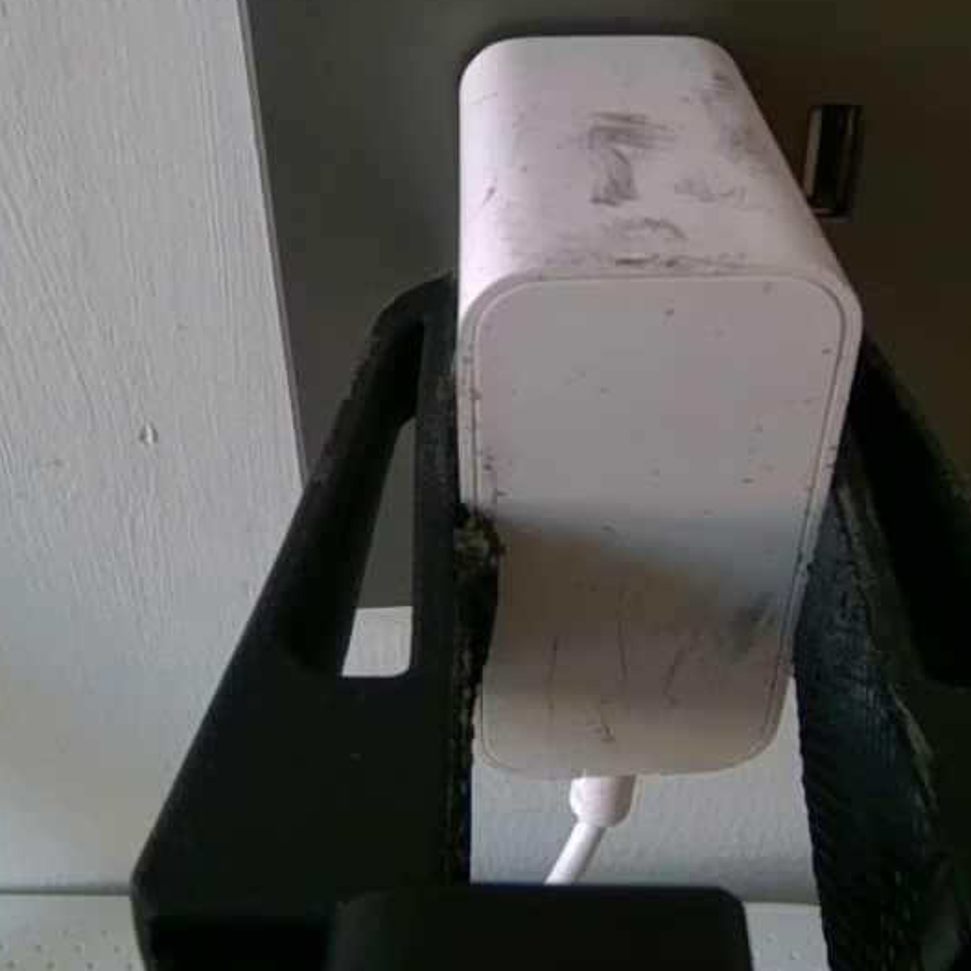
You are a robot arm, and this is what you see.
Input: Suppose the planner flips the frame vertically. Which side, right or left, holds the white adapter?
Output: Right
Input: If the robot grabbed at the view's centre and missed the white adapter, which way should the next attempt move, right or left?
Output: Right
